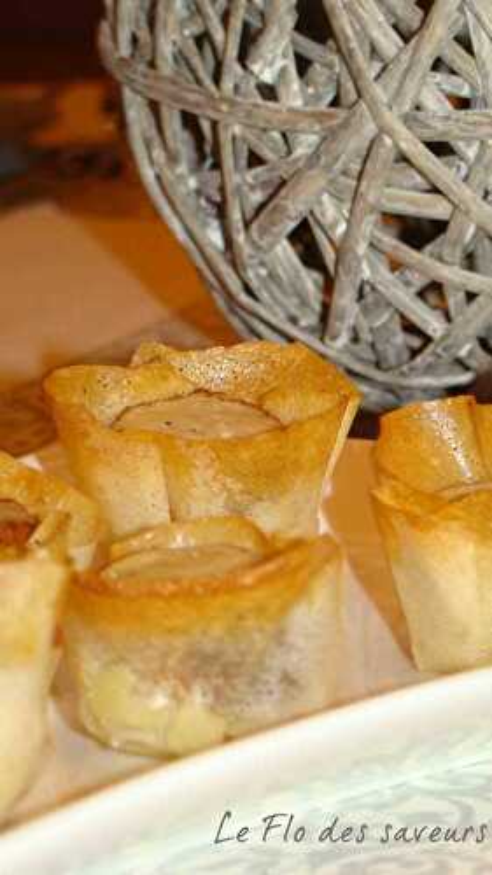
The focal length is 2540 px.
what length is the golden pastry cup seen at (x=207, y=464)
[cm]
5.0
